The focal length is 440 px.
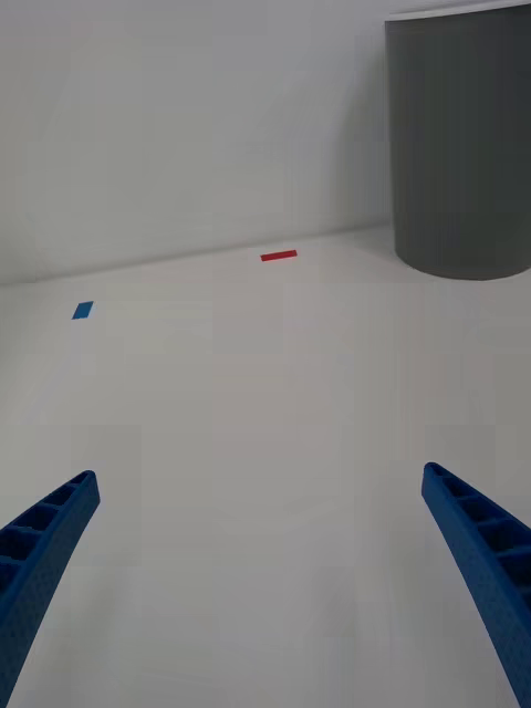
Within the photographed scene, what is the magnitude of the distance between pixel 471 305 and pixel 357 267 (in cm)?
13.7

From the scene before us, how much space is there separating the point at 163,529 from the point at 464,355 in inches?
10.59

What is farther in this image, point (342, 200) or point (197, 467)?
point (342, 200)

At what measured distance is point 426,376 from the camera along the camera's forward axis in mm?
347

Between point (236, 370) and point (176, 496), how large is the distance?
0.426 ft

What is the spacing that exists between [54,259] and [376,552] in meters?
0.53

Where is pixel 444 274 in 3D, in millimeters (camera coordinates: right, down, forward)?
(191, -86, 460)

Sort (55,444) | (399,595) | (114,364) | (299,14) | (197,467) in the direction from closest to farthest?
1. (399,595)
2. (197,467)
3. (55,444)
4. (114,364)
5. (299,14)

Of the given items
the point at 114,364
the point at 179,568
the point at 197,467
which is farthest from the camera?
the point at 114,364

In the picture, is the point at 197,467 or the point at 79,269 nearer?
the point at 197,467

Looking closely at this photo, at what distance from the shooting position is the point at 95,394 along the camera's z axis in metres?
0.38

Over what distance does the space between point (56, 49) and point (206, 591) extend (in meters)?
0.52

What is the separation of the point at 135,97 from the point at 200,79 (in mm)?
74

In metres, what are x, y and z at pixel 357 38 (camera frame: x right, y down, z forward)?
(0.100, -0.337, 0.456)

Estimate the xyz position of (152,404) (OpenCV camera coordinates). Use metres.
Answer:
(-0.092, 0.040, 0.359)

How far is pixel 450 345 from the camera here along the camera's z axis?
0.37 metres

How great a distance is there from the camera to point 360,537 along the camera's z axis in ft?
0.82

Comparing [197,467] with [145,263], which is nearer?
[197,467]

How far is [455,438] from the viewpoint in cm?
29.5

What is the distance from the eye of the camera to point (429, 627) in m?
0.21

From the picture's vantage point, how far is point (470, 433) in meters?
0.30

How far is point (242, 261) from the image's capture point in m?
0.55

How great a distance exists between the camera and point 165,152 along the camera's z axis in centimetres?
50.4
